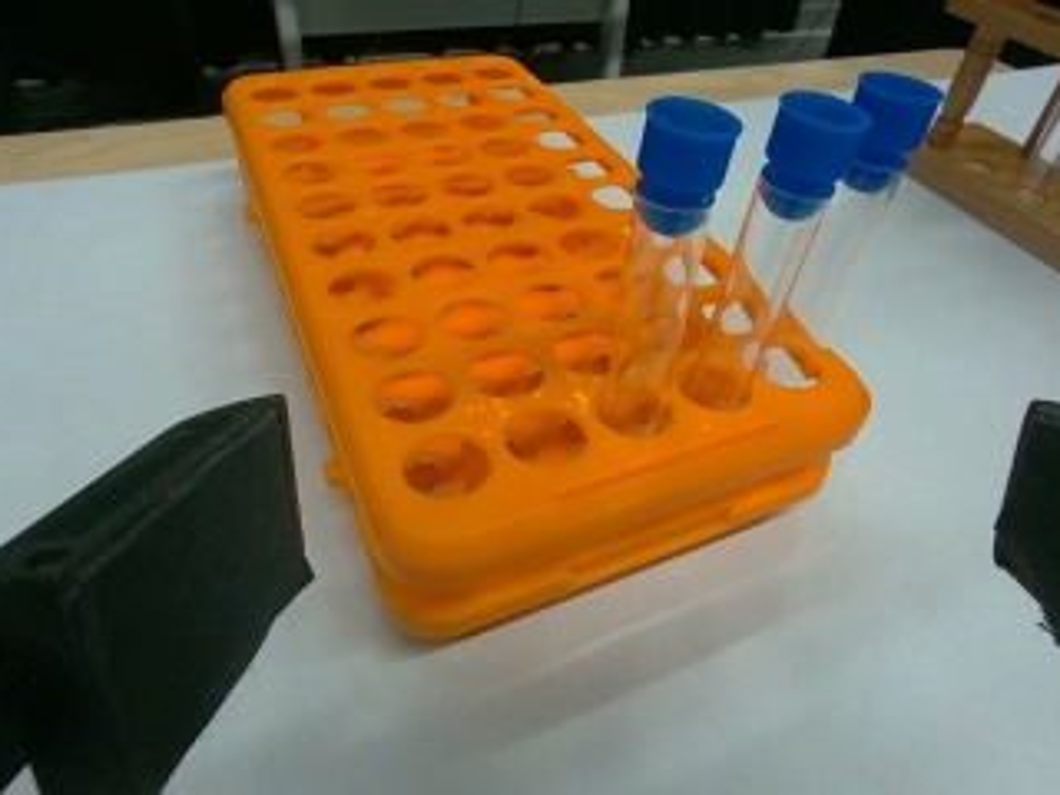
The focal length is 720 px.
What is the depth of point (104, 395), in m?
0.220
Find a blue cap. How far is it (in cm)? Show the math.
Position in the image: (690, 127)
Opposite edges: (670, 234), (697, 101)
Apparent size = √((697 − 670)² + (234 − 101)²) = 136 px
Real size ≈ 2.3 cm
Distance = focal length × real size / apparent size = 720 × 2.3 / 136 = 12.2 cm
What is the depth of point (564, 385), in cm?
17.1
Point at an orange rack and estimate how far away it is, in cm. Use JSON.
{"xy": [442, 197], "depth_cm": 22.9}
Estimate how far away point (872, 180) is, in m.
0.146
